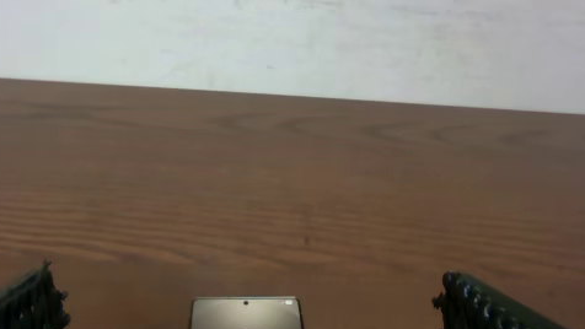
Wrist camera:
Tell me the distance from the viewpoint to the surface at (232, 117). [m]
Close to 0.539 meters.
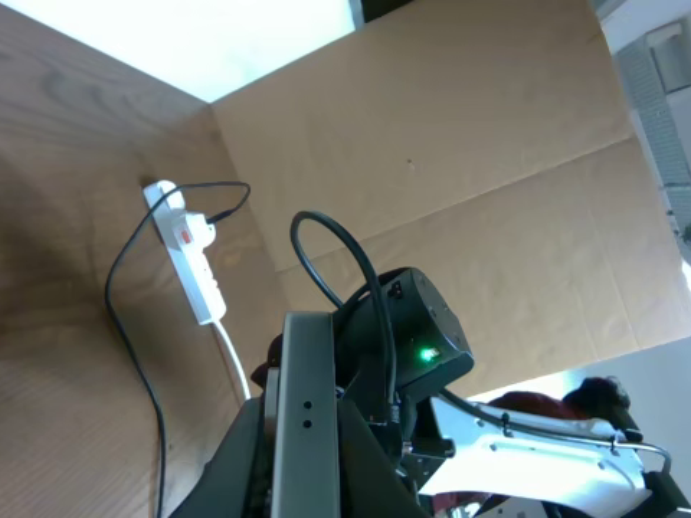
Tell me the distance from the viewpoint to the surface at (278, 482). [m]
Close to 0.068 meters.
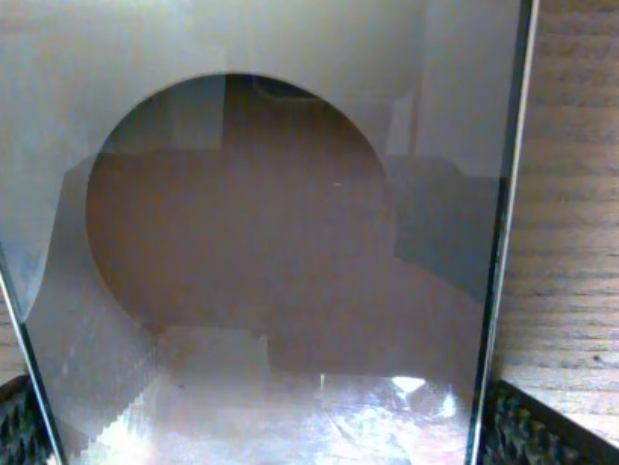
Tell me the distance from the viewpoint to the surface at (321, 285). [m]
Close to 0.085 meters.
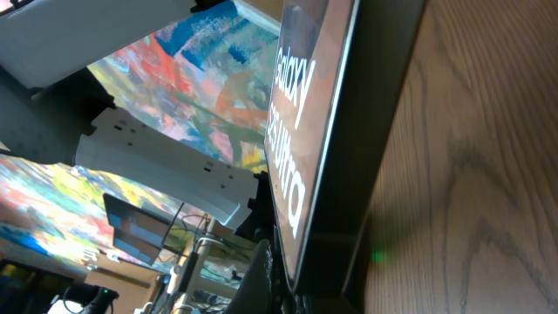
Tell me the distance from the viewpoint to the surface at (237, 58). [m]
Close to 0.921 meters.
